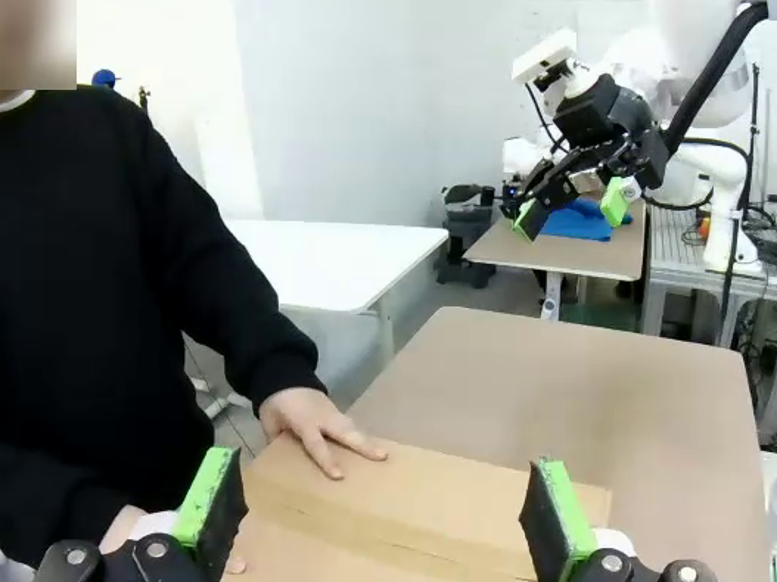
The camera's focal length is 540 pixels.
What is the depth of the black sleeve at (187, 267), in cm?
66.6
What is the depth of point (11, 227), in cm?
41.8
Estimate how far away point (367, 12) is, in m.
2.266
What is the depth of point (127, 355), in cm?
54.2
